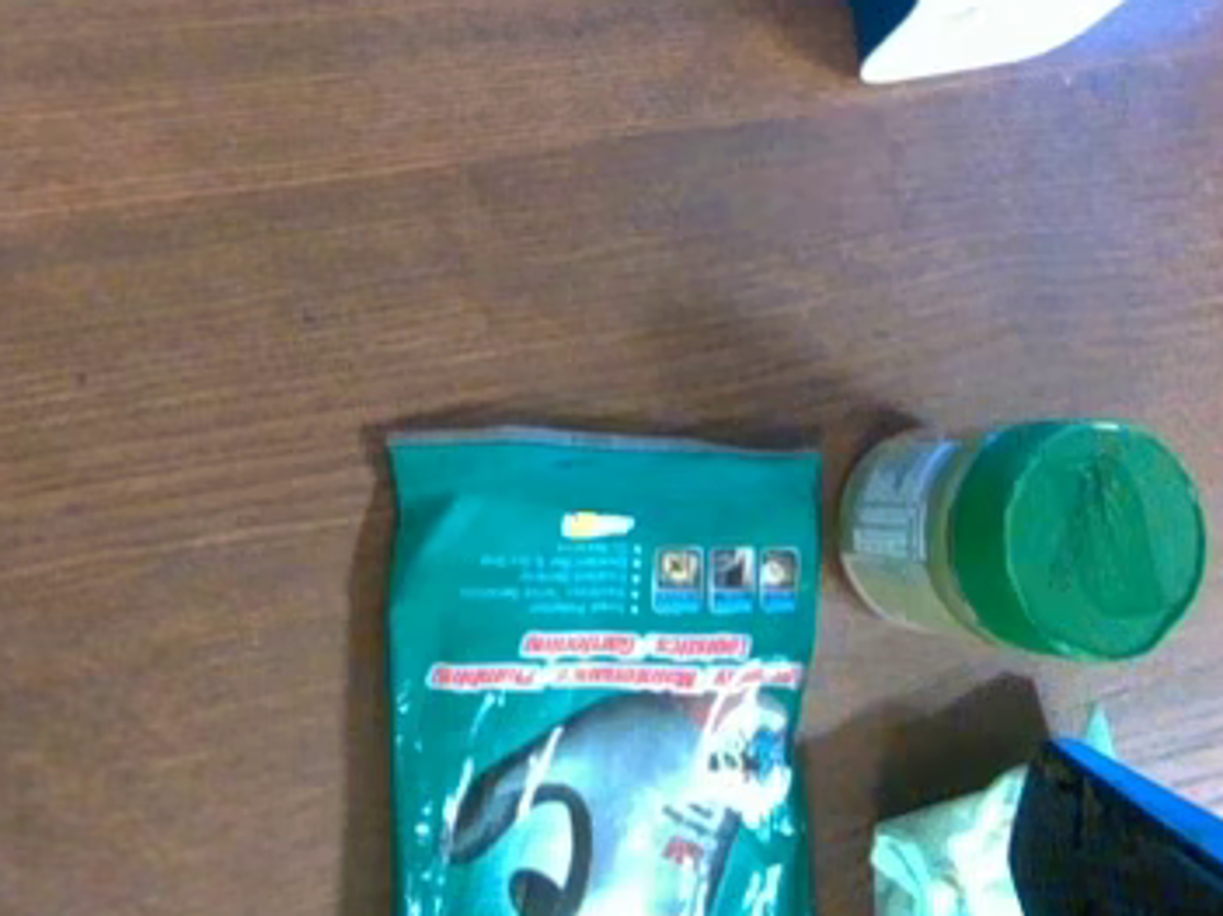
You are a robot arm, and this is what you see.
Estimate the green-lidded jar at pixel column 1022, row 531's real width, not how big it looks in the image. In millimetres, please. 60 millimetres
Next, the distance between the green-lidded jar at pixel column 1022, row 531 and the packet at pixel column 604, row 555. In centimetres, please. 11.4 centimetres
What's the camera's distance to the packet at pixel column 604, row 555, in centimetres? 34.0 centimetres
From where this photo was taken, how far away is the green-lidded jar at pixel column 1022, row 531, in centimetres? 30.0 centimetres
